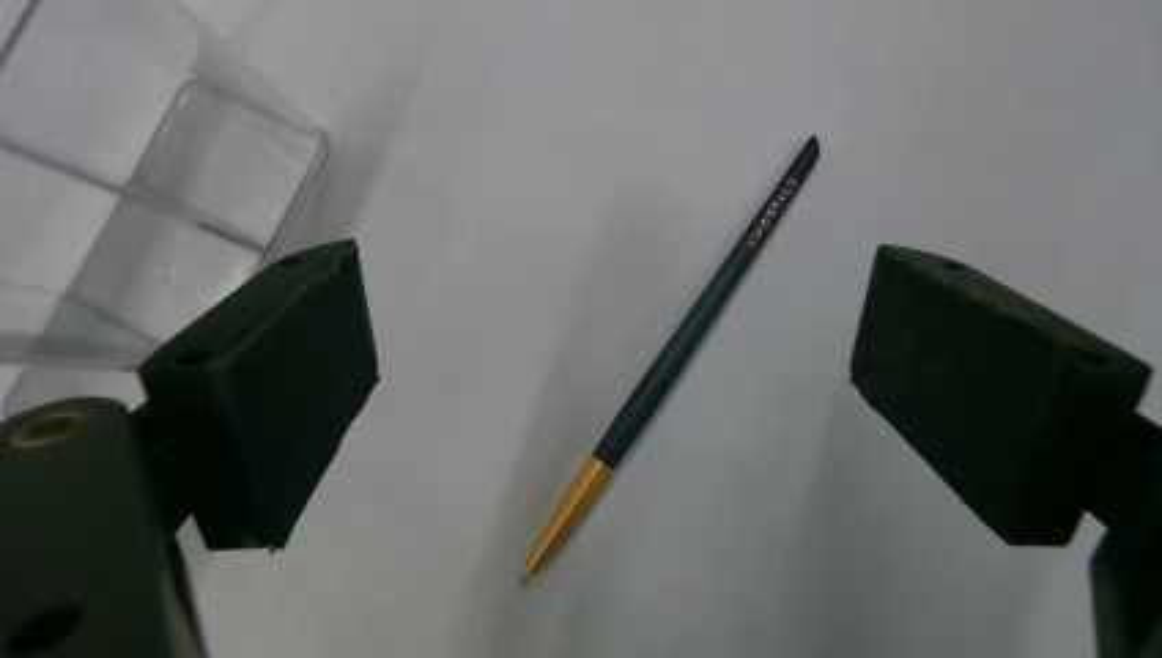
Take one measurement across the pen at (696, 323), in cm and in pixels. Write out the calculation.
Actual span ≈ 14.8 cm
Opposite edges: (523, 583), (818, 140)
Apparent span = √((818 - 523)² + (583 - 140)²) = 532 px
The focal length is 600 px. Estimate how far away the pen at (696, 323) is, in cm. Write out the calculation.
Distance = focal length × actual span / apparent span = 600 × 14.8 / 532 = 16.7 cm
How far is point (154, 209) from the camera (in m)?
0.188
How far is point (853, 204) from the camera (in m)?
0.168
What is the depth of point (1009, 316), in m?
0.072
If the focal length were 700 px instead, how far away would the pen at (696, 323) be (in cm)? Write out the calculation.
Distance = focal length × actual span / apparent span = 700 × 14.8 / 532 = 19.5 cm
